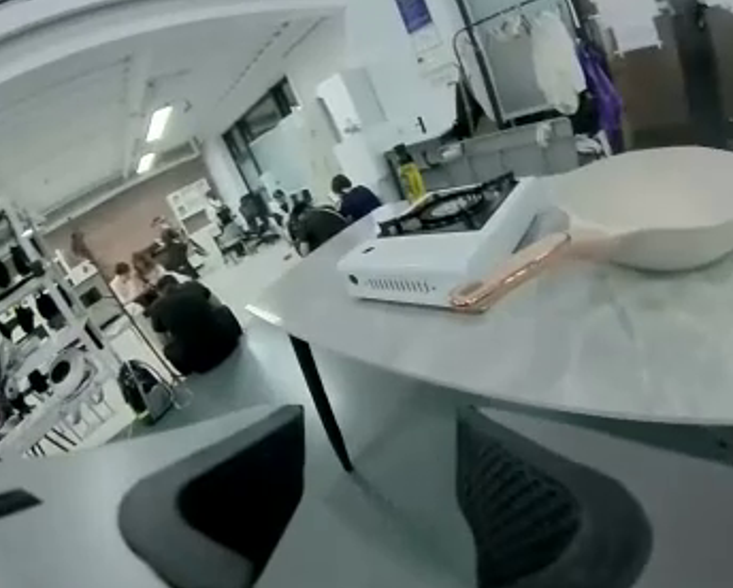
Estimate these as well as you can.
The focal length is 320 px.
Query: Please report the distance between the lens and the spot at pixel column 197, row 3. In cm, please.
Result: 174.6 centimetres
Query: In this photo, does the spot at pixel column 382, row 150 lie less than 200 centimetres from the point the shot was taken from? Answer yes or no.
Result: no
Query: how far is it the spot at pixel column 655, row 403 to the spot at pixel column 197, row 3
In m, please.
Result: 3.172 metres
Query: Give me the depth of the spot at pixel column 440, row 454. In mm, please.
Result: 1037 millimetres
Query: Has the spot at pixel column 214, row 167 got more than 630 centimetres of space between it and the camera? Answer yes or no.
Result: no
